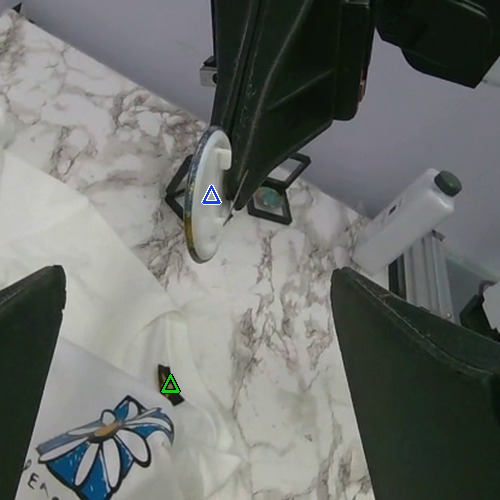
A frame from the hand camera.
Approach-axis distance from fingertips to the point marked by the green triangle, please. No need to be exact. 9 cm.
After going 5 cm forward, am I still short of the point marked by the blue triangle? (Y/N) N.
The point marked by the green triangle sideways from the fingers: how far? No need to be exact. Left 4 cm.
